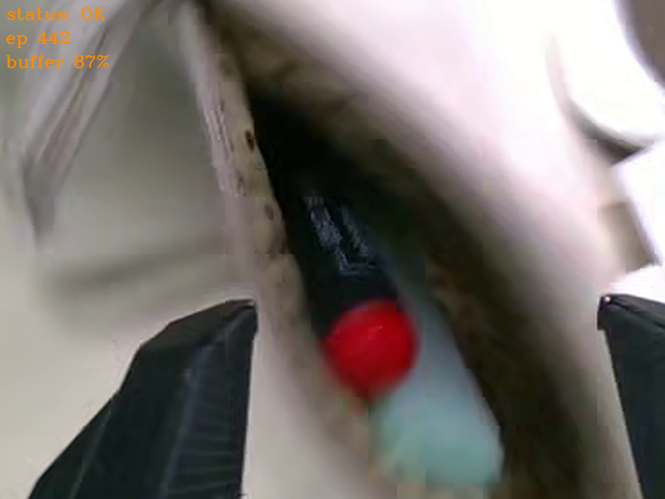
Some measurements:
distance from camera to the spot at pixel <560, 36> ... 388 mm
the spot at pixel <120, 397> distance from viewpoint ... 72 mm
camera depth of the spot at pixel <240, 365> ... 89 mm
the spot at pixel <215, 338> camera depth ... 80 mm
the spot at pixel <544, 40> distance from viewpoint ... 393 mm
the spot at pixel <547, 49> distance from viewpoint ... 391 mm
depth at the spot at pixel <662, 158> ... 326 mm
